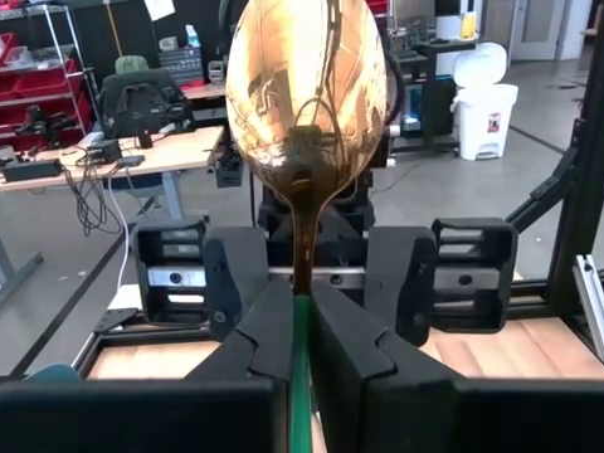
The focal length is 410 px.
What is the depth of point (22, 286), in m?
2.692
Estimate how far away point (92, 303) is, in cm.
239.4
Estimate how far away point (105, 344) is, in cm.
67.2
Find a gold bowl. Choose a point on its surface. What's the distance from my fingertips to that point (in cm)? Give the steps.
Where the fingertips would meet: pixel (300, 301), depth ≈ 11.0 cm
Gold bowl: pixel (303, 101), depth ≈ 9.8 cm
Ahead = object depth − fingertip depth = 9.8 − 11.0 = -1.2 cm
Right of the fingertips ≈ 0.0 cm
Down from the fingertips ≈ -5.0 cm
Straight-line distance = √(ahead² + right² + down²) = √((-1.2)² + 0.0² + (-5.0)²) = 5.1 cm
